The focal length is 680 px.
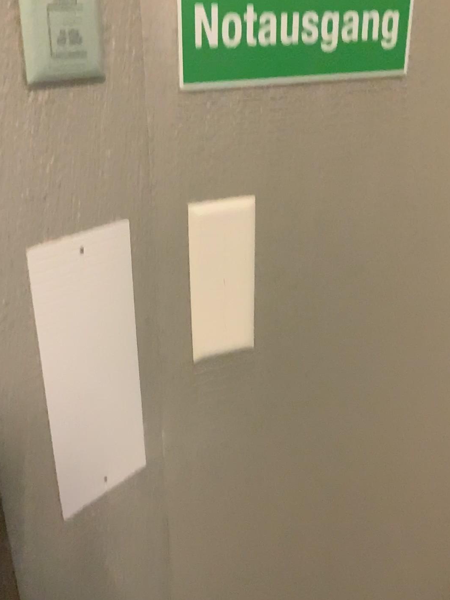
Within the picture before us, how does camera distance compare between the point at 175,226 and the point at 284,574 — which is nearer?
the point at 175,226

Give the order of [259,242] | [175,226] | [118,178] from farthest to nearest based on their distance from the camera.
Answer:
[259,242] > [175,226] > [118,178]

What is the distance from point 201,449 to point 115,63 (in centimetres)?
52

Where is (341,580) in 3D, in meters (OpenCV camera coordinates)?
(0.21, 0.50, 1.21)

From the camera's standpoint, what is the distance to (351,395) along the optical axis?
3.38 feet

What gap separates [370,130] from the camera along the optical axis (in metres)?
0.87

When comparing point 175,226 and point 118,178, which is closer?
point 118,178

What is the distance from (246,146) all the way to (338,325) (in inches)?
12.0

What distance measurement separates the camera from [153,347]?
83 cm

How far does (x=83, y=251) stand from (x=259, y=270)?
0.25 meters

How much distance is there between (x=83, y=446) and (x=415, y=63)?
62 centimetres

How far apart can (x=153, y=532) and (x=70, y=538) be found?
0.16 metres

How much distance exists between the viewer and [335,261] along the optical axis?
92cm

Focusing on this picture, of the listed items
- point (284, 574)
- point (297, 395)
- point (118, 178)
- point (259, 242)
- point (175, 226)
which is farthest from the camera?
point (284, 574)

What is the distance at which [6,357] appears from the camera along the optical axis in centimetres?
67

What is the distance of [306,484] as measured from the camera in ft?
3.49

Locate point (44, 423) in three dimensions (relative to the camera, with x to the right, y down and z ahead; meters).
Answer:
(-0.19, 0.13, 0.73)

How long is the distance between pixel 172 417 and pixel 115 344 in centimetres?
17

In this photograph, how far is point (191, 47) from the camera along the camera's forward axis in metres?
0.71

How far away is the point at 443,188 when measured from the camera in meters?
0.94

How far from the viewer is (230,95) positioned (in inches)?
29.8

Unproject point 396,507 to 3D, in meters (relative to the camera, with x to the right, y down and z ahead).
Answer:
(0.30, 0.36, 1.18)
